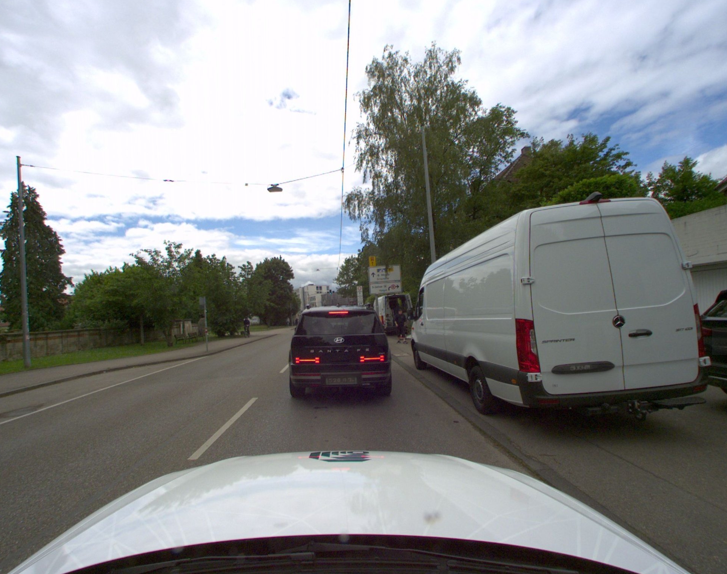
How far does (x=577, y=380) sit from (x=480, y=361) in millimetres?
1293

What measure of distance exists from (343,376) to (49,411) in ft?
19.5

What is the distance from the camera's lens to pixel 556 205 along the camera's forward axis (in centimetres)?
433

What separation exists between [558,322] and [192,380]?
8.57m

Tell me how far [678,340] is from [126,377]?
518 inches

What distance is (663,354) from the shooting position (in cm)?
413

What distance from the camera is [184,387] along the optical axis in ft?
26.8

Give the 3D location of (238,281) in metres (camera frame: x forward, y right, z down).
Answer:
(31.93, -11.23, -0.43)

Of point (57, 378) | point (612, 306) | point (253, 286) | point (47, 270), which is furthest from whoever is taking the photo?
point (47, 270)

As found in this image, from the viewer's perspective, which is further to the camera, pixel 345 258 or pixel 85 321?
pixel 345 258

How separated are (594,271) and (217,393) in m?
6.52

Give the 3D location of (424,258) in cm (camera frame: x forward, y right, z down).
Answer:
(2046, 324, -152)

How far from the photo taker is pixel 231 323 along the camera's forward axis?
32.1 metres

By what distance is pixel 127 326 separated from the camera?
25.9m

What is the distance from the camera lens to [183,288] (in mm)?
22437

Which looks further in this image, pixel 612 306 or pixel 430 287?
pixel 430 287

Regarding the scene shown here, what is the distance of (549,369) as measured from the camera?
405 cm

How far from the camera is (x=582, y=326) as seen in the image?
410 cm

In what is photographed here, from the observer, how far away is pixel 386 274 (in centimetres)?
2326

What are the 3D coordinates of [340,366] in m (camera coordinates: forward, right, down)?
(6.05, -0.41, 1.33)

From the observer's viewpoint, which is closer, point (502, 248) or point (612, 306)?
point (612, 306)

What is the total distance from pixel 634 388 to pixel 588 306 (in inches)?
37.5

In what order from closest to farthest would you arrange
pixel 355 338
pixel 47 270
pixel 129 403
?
pixel 355 338 < pixel 129 403 < pixel 47 270
